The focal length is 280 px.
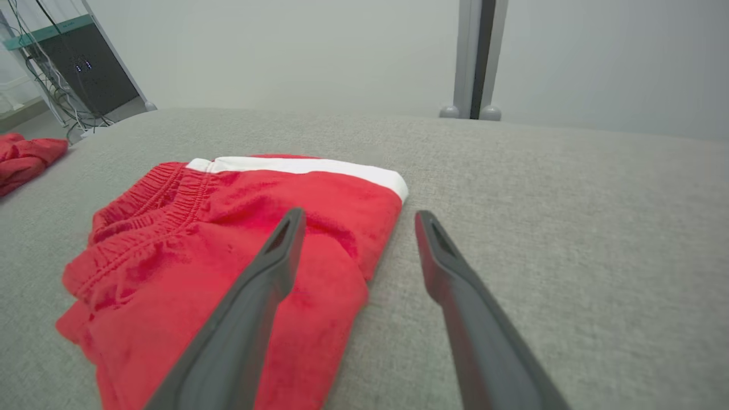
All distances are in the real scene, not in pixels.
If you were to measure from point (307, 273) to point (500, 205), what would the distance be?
13.1 centimetres

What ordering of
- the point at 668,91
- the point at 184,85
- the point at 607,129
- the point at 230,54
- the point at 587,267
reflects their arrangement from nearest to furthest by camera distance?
the point at 587,267, the point at 668,91, the point at 607,129, the point at 230,54, the point at 184,85

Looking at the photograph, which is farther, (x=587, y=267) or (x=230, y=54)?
(x=230, y=54)

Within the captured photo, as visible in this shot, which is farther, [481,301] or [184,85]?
[184,85]

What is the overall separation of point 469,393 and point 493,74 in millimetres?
562

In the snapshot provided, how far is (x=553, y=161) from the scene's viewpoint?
0.215 metres

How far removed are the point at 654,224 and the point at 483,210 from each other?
94 millimetres

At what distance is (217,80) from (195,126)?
44.9cm

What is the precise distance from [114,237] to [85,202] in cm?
17.9

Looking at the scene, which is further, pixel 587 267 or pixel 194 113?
pixel 194 113

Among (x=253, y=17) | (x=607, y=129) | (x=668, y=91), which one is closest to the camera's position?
(x=668, y=91)

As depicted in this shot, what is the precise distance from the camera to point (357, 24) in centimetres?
52.8

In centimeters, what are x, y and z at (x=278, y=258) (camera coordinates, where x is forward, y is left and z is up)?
(8.1, 2.4, -1.6)

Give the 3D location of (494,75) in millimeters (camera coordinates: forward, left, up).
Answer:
(504, -239, 230)

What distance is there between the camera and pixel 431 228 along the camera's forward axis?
0.099 meters

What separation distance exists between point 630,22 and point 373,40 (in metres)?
0.403

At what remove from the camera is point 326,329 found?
0.371 feet

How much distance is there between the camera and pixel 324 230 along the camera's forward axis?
14.6 cm

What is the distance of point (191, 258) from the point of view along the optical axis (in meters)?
0.135

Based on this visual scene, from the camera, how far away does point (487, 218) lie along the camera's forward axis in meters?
0.175

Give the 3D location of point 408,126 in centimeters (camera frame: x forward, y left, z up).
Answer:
(29.9, -4.8, 8.1)

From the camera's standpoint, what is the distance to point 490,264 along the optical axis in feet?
0.492

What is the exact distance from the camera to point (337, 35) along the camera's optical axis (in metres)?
0.554
